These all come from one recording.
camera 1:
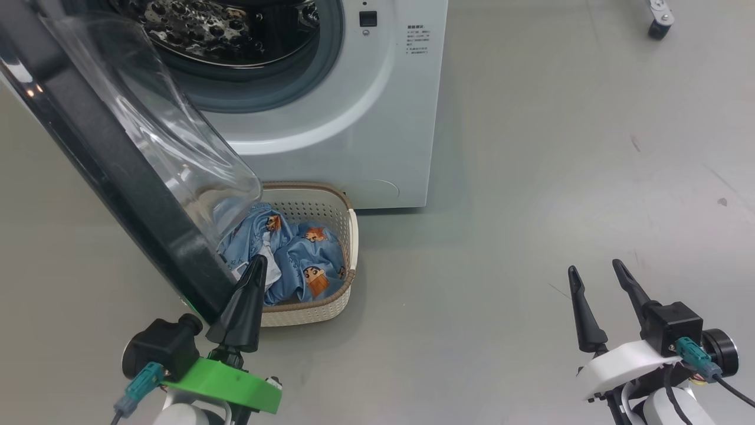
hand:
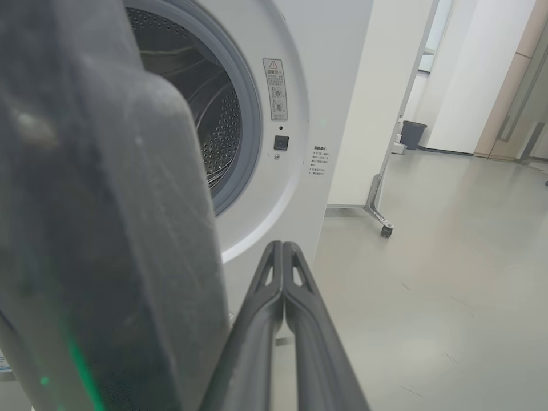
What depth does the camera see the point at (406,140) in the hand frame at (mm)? approx. 3243 millimeters
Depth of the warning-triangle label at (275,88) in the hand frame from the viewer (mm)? approx. 379 millimeters
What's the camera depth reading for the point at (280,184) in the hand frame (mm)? approx. 443 millimeters
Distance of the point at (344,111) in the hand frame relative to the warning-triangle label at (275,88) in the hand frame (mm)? approx. 104 millimeters
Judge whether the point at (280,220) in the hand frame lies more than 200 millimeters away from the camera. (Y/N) Y
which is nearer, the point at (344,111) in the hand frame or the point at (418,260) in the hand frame the point at (344,111) in the hand frame
